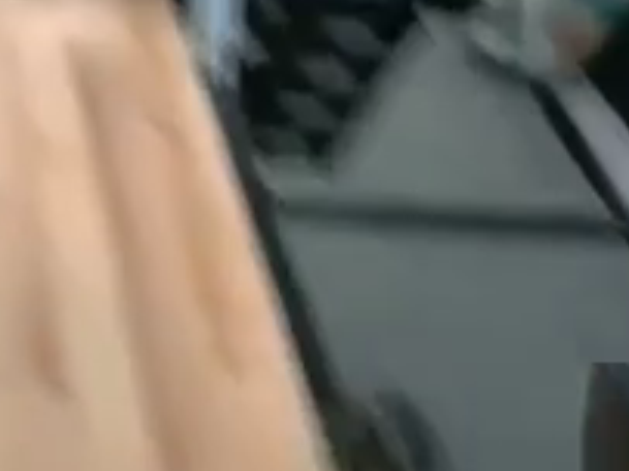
Question: Measured from the camera, is point 35,330 farther than point 497,330? Answer yes or no.
Answer: No

Question: Tell me how far into the scene point 10,184 sits, measured from the camera.
Answer: 57.2cm

Question: For this image, determine the depth of point 528,215.
Answer: 236.7cm

Question: the camera and point 577,261 more than 100cm apart? Answer yes or no.
Answer: Yes

Question: Could you tell me how far apart point 497,330 and point 79,274 really are?
Answer: 159.8cm

